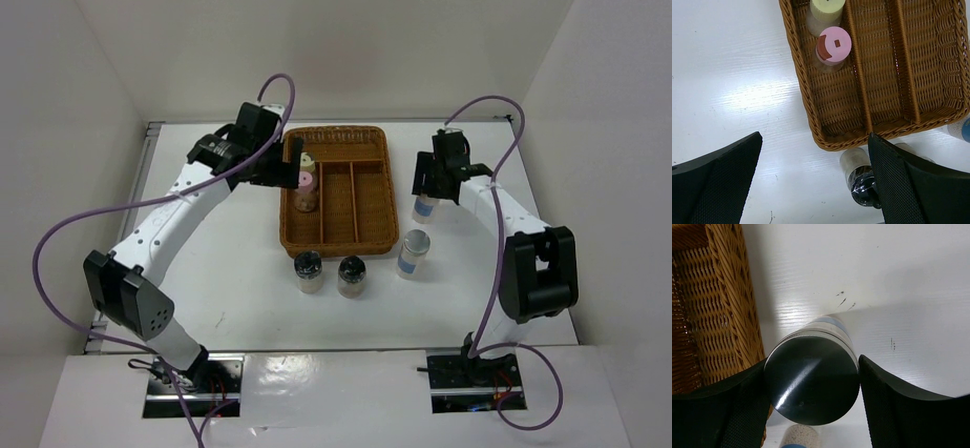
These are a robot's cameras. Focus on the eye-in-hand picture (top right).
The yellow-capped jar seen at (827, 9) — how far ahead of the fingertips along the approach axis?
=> about 17.5 cm
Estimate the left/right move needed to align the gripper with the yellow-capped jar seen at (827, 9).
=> 1.3 cm to the right
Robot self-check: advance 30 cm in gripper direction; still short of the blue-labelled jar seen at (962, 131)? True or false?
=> false
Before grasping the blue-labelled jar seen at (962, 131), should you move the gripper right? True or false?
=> true
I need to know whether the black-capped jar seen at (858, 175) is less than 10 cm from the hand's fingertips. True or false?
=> false
